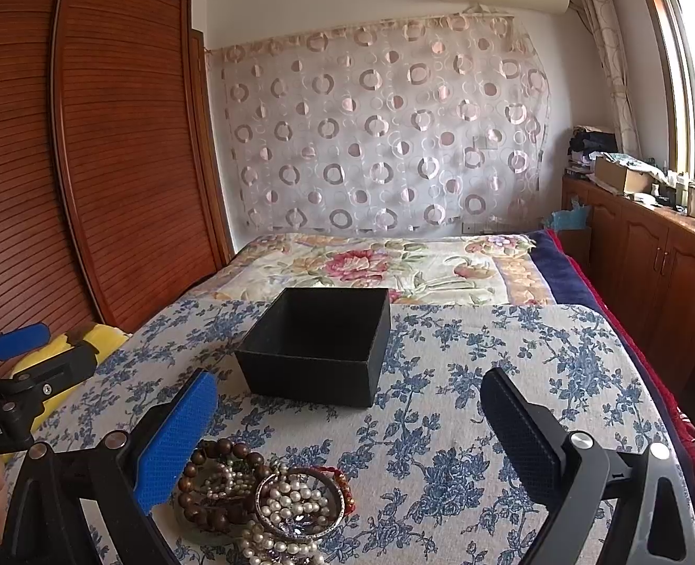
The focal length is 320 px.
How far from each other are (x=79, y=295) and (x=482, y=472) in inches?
41.92

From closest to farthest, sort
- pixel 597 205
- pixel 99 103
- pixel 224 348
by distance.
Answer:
pixel 224 348 < pixel 99 103 < pixel 597 205

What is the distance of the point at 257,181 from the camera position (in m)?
2.252

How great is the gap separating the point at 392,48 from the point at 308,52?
1.867ft

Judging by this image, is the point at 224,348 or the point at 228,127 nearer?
the point at 224,348

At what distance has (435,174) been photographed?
200.9 cm

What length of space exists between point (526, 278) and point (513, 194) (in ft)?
3.781

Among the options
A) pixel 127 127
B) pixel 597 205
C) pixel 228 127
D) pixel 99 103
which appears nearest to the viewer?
pixel 99 103

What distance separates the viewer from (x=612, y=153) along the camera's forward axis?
1.252m

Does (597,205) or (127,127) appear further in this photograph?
(597,205)

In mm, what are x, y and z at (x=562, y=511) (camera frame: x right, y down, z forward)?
(41, 44, 39)

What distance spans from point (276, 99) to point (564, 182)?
2074mm

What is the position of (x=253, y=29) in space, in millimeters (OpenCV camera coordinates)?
(-691, -1836, 1740)

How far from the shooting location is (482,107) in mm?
1728

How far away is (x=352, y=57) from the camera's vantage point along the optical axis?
1751 mm

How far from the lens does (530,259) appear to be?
3.818 feet

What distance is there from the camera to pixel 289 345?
369mm

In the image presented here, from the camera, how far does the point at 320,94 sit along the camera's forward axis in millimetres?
1902

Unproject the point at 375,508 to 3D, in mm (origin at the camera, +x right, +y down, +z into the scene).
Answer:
(19, 159, 187)

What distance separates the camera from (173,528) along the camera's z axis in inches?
6.58

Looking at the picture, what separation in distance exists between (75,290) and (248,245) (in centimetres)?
95.7

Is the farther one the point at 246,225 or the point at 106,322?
the point at 246,225

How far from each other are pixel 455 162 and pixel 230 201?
168.2 cm
